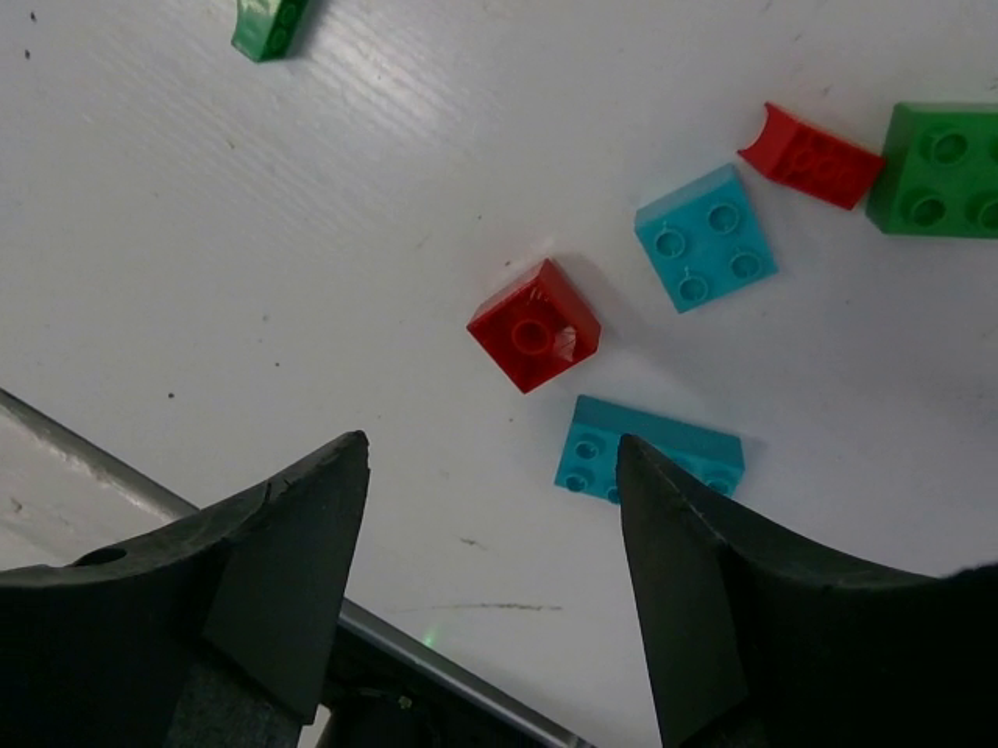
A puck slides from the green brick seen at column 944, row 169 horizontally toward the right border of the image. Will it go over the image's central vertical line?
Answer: no
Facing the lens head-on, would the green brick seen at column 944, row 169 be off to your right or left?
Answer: left
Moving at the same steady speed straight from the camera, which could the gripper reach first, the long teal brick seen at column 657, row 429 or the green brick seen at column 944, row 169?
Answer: the green brick
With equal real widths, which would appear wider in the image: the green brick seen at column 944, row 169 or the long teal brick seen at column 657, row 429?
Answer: the green brick
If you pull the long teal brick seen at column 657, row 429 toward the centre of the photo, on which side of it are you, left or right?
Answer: left
